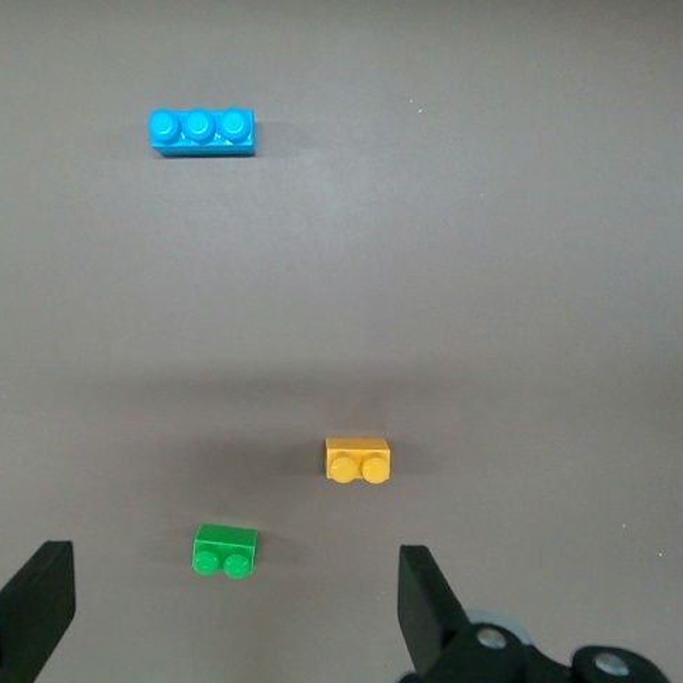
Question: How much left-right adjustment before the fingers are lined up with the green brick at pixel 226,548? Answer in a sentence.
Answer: I need to move sideways to line up with the green brick at pixel 226,548, and the move is 3.8 centimetres to the left.

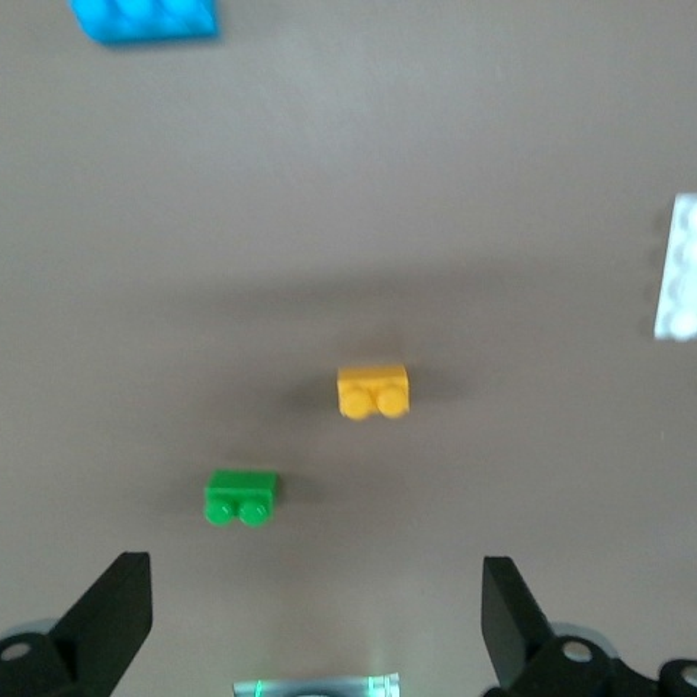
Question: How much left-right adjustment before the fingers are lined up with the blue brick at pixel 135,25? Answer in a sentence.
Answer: I need to move sideways to line up with the blue brick at pixel 135,25, and the move is 14.9 centimetres to the left.

